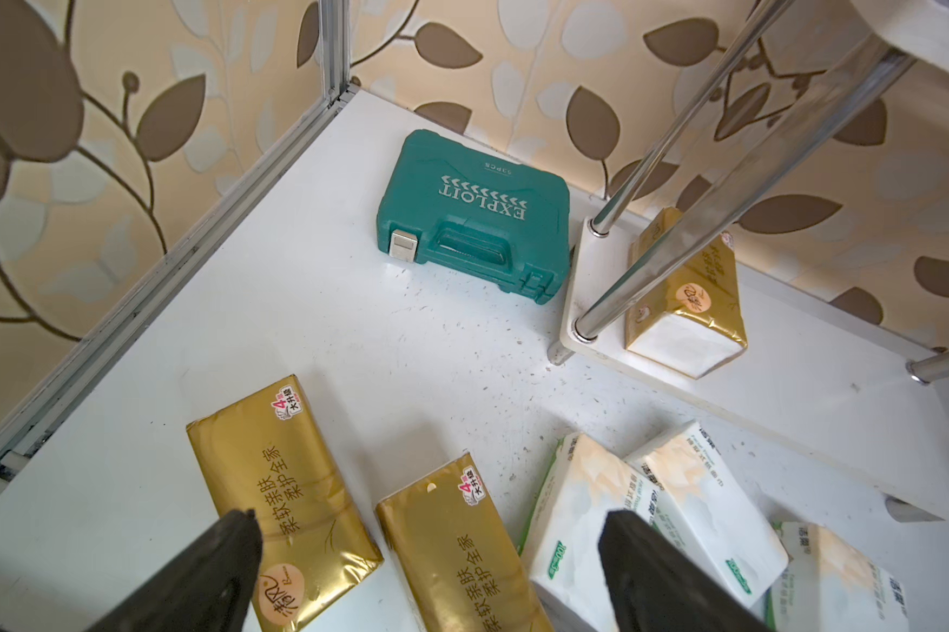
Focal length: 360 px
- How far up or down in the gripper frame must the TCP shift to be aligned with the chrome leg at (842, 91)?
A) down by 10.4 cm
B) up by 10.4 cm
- B
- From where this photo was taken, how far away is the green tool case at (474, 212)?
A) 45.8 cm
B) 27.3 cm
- A
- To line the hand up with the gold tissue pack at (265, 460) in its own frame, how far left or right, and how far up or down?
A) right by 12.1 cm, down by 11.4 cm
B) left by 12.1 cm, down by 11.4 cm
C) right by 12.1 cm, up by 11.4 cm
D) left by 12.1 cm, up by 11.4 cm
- B
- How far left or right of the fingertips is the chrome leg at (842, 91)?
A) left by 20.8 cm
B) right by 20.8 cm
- B
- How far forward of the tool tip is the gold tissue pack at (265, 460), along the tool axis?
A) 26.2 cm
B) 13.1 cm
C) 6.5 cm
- B
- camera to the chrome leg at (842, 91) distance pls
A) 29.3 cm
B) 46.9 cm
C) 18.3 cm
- C
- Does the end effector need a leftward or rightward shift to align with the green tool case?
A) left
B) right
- B
